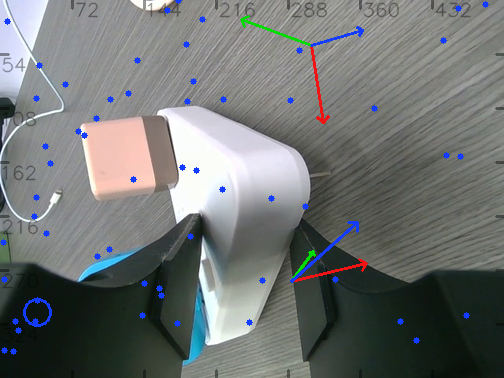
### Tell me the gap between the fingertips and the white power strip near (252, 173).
~4.6 cm

